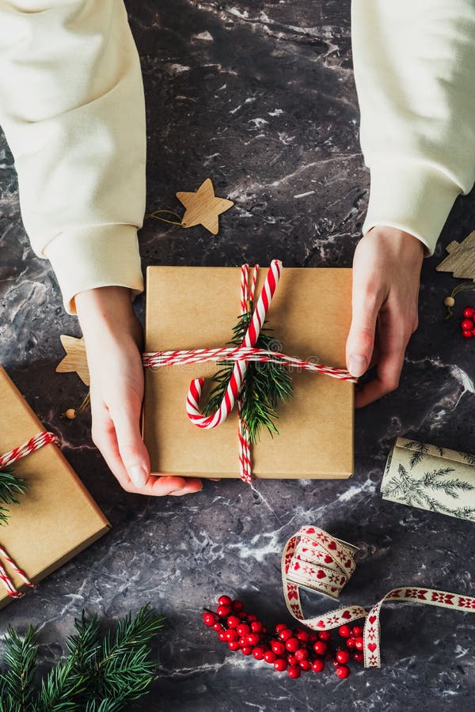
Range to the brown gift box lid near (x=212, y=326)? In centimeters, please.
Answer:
approx. 81.0 centimeters
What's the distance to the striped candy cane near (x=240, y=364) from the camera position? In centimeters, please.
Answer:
approx. 78.4 centimeters
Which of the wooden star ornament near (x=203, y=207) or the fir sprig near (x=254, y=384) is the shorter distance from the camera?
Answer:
the fir sprig
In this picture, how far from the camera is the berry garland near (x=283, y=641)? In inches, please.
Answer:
approx. 35.2 inches
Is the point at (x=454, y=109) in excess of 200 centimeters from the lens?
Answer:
no
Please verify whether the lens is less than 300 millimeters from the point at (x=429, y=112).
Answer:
no
